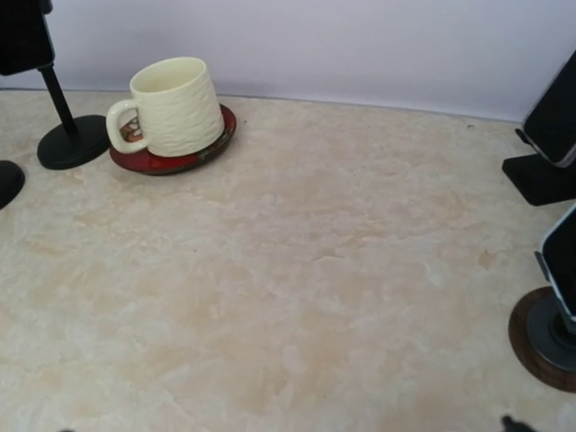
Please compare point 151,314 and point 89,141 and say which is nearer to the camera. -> point 151,314
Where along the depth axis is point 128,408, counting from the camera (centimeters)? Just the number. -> 31.1
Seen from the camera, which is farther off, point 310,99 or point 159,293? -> point 310,99
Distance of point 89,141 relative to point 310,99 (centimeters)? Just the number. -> 30.9
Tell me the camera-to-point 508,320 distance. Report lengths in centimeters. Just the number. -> 33.1
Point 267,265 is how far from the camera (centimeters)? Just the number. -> 40.1
